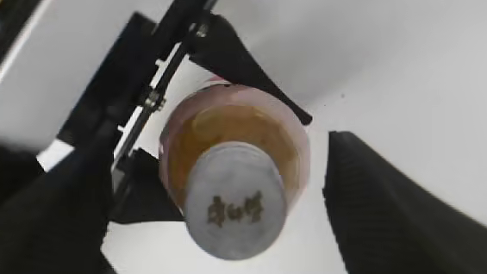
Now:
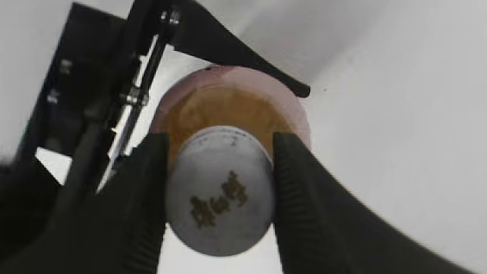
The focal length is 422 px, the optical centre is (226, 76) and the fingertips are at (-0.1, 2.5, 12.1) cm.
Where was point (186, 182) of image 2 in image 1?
[209, 188]
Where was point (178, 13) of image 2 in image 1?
[206, 27]
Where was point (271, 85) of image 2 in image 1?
[280, 110]
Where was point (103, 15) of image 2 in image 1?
[142, 18]
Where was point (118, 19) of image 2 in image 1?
[152, 23]
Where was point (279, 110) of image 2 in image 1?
[288, 135]
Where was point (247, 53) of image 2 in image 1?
[261, 76]
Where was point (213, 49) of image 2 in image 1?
[231, 67]
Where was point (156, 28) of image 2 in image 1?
[181, 37]
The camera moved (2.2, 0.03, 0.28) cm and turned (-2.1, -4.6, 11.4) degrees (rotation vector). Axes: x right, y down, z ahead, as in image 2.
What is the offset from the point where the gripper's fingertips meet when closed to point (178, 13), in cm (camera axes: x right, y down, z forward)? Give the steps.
In image 1: (206, 27)
Lens distortion: small
Without the rotation = (206, 27) rotated by (2.1, 4.6, -11.4) degrees = (229, 13)
Shift in x = 229 - 178 = 51 px
Pixels from centre = 229 - 226 = 3 px
Depth = (focal length × move right - pixels from centre × move ahead) / shift = (422 × 2.2 - 3 × 0.28) / 51 = (928.4 - 0.84) / 51 = 927.56 / 51 = 18.2 cm
Right of the camera = (x - centre x) × depth / focal length = (178 - 226) × 18.2 / 422 = -2.1 cm
Down from the camera = (y - centre y) × depth / focal length = (13 - 76) × 18.2 / 422 = -2.7 cm
Offset = (right, down, depth) - fingertips = (-2.1, -2.7, 18.2) - (-0.1, 2.5, 12.1) = (-2.0, -5.2, 6.1) cm
Between the fingers? no
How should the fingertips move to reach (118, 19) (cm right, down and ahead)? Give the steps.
In image 1: (152, 23)
Lens distortion: small
Without the rotation = (152, 23) rotated by (2.1, 4.6, -11.4) degrees = (176, 20)
Shift in x = 176 - 118 = 58 px
Pixels from centre = 176 - 226 = -50 px
Depth = (focal length × move right - pixels from centre × move ahead) / shift = (422 × 2.2 - (-50) × 0.28) / 58 = (928.4 - (-14)) / 58 = 942.4 / 58 = 16.2 cm
Right of the camera = (x - centre x) × depth / focal length = (118 - 226) × 16.2 / 422 = -4.1 cm
Down from the camera = (y - centre y) × depth / focal length = (19 - 76) × 16.2 / 422 = -2.2 cm
Offset = (right, down, depth) - fingertips = (-4.1, -2.2, 16.2) - (-0.1, 2.5, 12.1) = (-4.0, -4.7, 4.1) cm
Between the fingers? no
